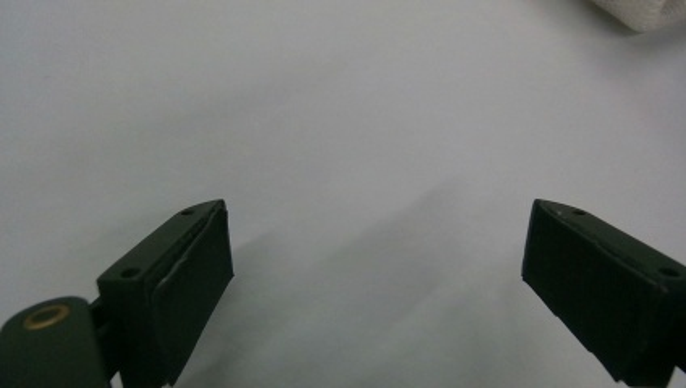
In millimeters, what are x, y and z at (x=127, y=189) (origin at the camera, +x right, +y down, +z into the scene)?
(-77, -1, 125)

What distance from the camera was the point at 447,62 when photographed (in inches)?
7.39

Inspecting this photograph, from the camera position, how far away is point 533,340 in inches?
5.10

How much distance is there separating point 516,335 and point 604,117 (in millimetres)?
141

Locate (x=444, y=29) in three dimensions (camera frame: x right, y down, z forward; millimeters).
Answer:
(59, -94, 199)

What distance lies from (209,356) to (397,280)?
0.068 meters

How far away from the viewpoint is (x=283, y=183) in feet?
0.453

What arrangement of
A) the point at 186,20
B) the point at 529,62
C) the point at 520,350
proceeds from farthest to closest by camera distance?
the point at 529,62
the point at 186,20
the point at 520,350

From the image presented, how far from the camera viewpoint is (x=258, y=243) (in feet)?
0.414

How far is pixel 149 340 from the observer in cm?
6.1

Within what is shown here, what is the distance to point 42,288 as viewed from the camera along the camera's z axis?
0.107m

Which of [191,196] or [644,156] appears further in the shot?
[644,156]

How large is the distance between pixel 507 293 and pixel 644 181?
10.9 centimetres

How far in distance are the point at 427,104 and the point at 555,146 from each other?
0.069 meters

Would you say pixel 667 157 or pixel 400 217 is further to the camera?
pixel 667 157

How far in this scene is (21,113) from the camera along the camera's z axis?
13.0cm

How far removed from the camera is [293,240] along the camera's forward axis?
0.424 feet
